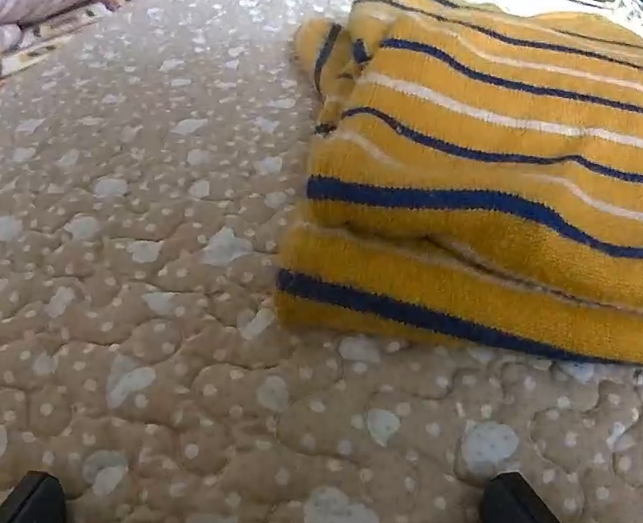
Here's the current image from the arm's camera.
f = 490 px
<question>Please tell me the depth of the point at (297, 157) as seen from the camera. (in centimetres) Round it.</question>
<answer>20 cm.</answer>
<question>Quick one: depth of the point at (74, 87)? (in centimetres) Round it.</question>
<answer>27 cm.</answer>
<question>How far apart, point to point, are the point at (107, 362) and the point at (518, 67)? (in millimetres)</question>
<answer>185 mm.</answer>
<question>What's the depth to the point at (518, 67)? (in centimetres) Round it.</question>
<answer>18 cm.</answer>
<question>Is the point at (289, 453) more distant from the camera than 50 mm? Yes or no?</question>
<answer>Yes.</answer>
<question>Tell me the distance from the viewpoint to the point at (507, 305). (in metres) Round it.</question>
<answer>0.12 m.</answer>
